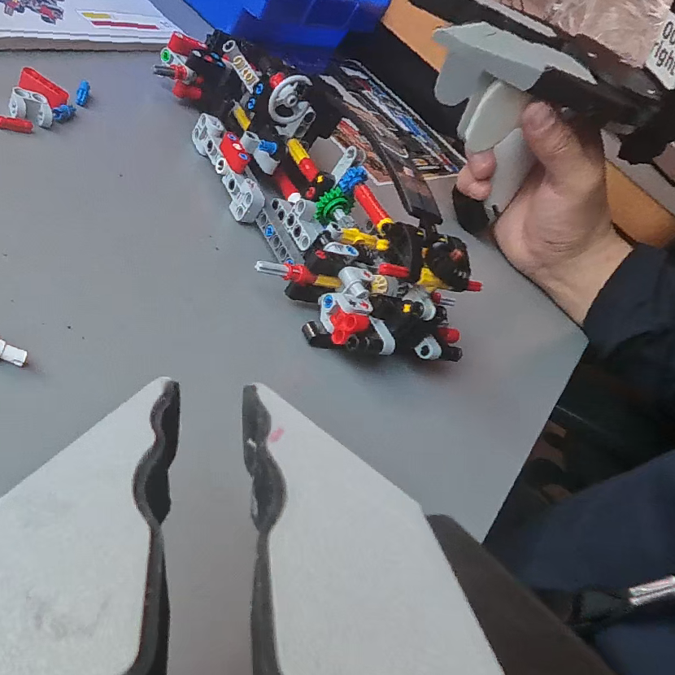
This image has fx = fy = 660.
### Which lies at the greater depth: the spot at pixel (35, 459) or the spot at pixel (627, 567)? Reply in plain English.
The spot at pixel (627, 567) is further away.

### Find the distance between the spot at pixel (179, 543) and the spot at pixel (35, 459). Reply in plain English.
Best guess: 0.05 m.

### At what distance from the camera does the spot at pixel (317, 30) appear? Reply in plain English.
Its depth is about 0.60 m.

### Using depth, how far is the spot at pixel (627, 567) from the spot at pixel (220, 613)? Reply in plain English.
Around 0.19 m.

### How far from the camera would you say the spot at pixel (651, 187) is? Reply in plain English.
About 0.65 m.

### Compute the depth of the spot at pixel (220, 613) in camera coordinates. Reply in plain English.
The camera is 0.17 m from the spot at pixel (220, 613).

